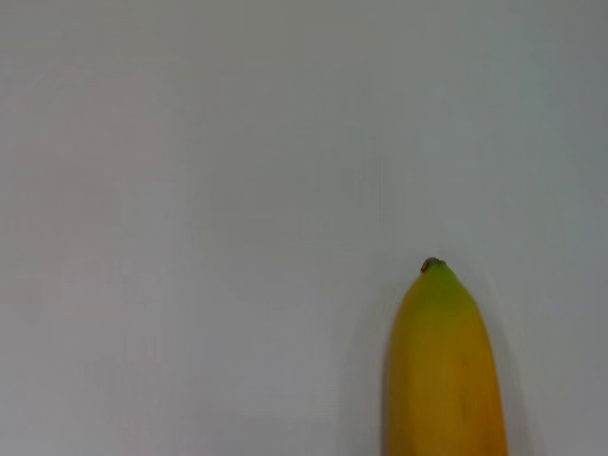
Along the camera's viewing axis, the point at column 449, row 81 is 10.6 in out.
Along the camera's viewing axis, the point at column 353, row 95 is 10.6 in out.
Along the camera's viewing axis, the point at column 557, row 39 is 11.0 in out.
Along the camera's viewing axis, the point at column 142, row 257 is 9.2 in out.
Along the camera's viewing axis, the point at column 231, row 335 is 8.5 in out.
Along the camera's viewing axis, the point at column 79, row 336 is 8.6 in out.
